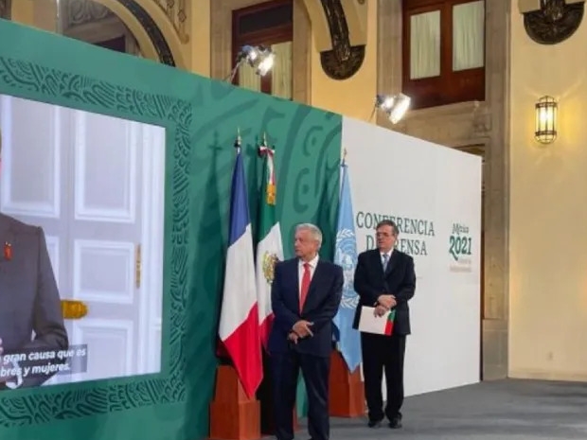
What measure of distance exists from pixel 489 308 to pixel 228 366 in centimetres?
549

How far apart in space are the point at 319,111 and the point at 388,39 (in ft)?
15.8

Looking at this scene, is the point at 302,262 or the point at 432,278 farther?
the point at 432,278

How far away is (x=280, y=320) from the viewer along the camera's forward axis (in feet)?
17.4

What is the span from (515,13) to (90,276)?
715 centimetres

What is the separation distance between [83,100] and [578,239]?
22.1ft

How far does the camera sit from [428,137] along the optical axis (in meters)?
11.0

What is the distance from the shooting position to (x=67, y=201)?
4.94 metres

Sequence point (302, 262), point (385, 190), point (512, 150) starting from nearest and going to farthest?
point (302, 262), point (385, 190), point (512, 150)

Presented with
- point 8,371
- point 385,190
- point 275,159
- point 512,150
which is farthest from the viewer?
point 512,150

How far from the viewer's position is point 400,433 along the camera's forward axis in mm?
6253

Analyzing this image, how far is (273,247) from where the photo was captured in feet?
20.3

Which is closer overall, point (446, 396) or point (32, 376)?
point (32, 376)

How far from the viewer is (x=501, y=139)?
10504 millimetres

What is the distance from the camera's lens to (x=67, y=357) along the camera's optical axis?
16.1 feet

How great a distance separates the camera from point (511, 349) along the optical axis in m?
10.5

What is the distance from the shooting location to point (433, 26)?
443 inches

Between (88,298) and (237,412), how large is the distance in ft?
4.34

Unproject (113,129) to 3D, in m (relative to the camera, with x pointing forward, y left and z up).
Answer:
(5.22, 1.08, 0.54)

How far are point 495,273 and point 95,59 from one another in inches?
265

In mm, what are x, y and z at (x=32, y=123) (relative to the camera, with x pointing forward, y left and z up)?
(4729, 1422, 527)

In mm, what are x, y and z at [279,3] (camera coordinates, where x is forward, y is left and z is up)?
(12425, 195, 3047)

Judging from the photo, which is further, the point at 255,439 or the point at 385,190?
the point at 385,190
